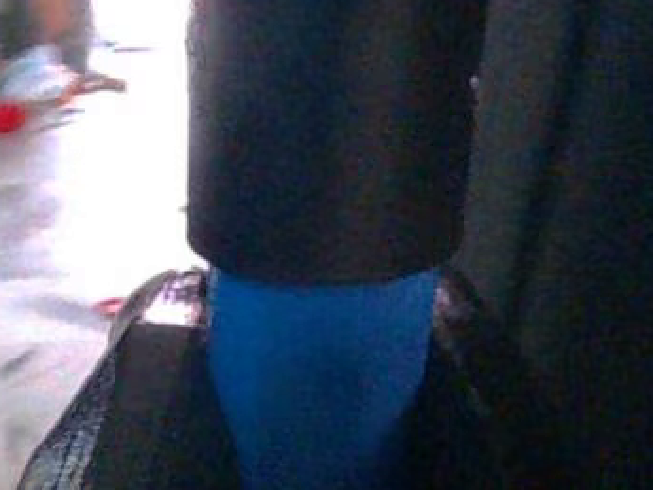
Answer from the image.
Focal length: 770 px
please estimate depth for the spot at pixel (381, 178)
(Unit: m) 0.060 m.
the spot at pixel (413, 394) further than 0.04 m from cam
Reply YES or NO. YES.
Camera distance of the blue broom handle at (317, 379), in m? 0.064 m.
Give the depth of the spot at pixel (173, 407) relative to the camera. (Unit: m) 0.064 m.
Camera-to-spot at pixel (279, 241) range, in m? 0.060 m.
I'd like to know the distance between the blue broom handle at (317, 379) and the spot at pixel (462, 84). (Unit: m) 0.027 m.
